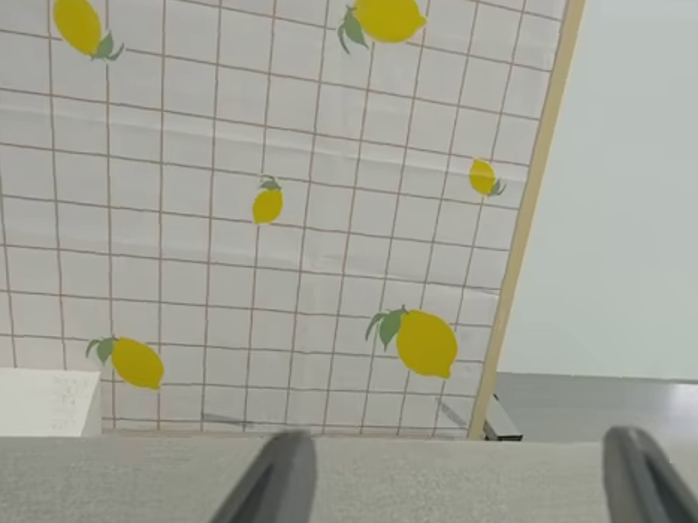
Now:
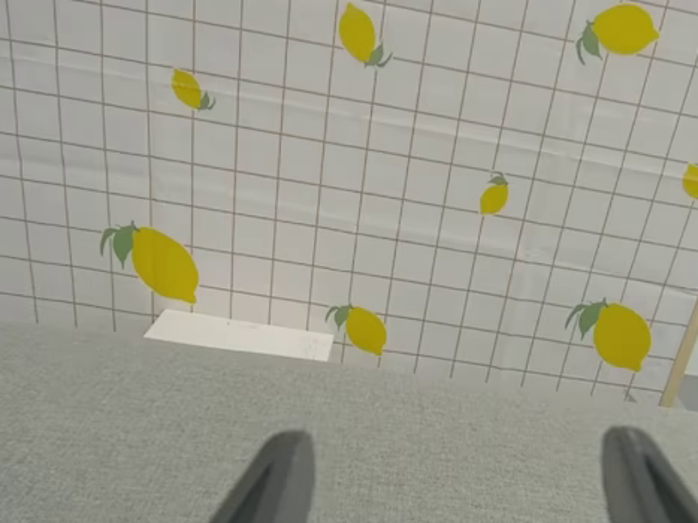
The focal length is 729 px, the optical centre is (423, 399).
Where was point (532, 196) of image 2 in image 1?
[310, 200]
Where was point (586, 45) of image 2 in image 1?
[349, 33]
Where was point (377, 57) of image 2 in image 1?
[106, 49]
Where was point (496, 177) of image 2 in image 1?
[267, 181]
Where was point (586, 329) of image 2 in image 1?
[388, 339]
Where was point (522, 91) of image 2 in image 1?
[283, 85]
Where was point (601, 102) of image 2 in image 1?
[373, 95]
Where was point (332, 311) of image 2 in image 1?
[93, 345]
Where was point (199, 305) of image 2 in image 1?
out of view
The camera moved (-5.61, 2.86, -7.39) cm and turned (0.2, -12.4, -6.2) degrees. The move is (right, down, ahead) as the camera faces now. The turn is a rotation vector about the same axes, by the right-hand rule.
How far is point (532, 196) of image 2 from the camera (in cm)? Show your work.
Match in image 1: (310, 200)
Lens distortion: small
Without the rotation = (310, 200) rotated by (-0.2, 12.4, 6.2) degrees = (490, 202)
Disparity in x = 490 - 532 = -42 px
Pixels from centre = 490 - 423 = 67 px
Depth = (focal length * move right - pixels from centre * move ahead) / disparity = (729 * (-5.61) - 67 * (-7.39)) / (-42) = (-4089.69 - (-495.13)) / (-42) = -3594.56 / (-42) = 85.6 cm
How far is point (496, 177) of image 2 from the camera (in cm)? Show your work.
Match in image 1: (267, 181)
Lens distortion: small
Without the rotation = (267, 181) rotated by (-0.2, 12.4, 6.2) degrees = (451, 181)
Disparity in x = 451 - 496 = -45 px
Pixels from centre = 451 - 423 = 28 px
Depth = (focal length * move right - pixels from centre * move ahead) / disparity = (729 * (-5.61) - 28 * (-7.39)) / (-45) = (-4089.69 - (-206.92)) / (-45) = -3882.77 / (-45) = 86.3 cm
